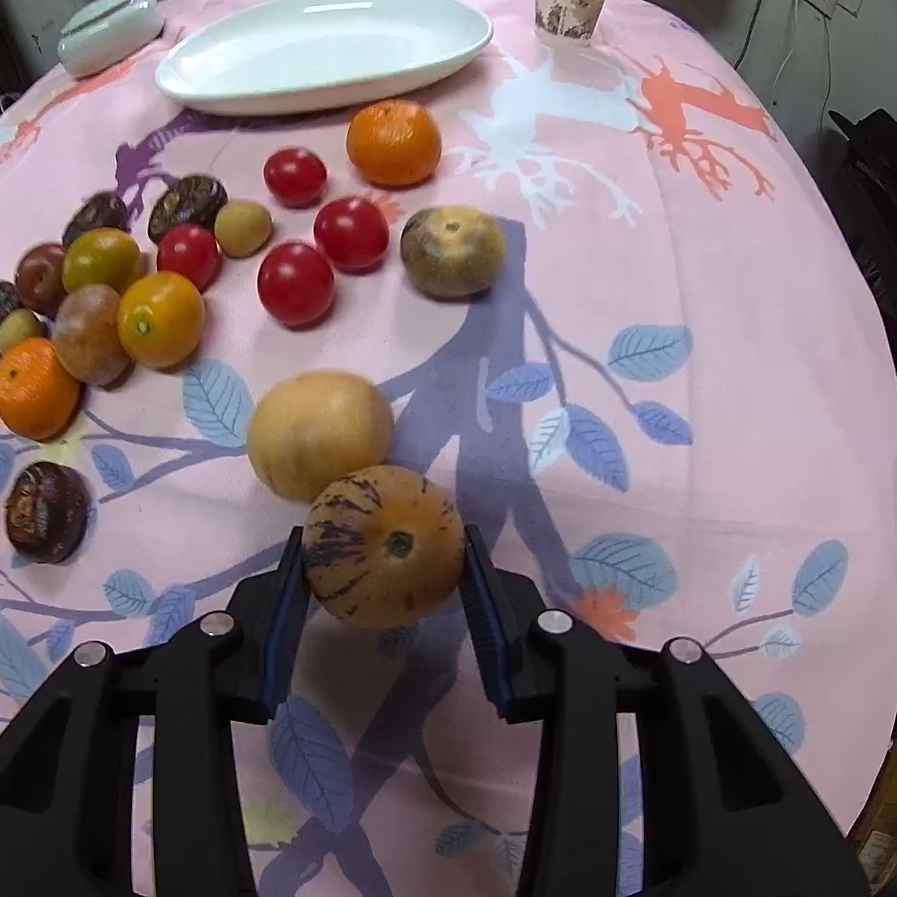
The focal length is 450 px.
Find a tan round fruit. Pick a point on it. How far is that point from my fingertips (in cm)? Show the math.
Where the fingertips would meet: pixel (392, 549), depth ≈ 12.9 cm
Tan round fruit: pixel (319, 427), depth ≈ 12.4 cm
Ahead = object depth - fingertip depth = 12.4 - 12.9 = -0.5 cm
Right of the fingertips ≈ -2.0 cm
Down from the fingertips ≈ -3.6 cm
Total distance = √(ahead² + right² + down²) = √((-0.5)² + (-2.0)² + (-3.6)²) = 4.1 cm
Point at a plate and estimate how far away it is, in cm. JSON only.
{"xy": [327, 49], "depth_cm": 26.3}
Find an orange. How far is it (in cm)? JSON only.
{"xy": [391, 141], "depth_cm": 17.7}
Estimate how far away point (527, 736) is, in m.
0.118
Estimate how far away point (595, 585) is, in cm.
13.5
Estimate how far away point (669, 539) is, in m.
0.137
